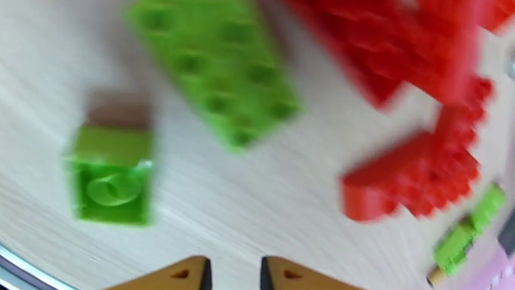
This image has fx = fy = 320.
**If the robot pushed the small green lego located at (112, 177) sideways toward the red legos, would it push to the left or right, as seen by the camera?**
right

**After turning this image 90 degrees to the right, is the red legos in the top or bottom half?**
bottom

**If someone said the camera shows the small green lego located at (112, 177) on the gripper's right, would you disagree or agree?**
disagree

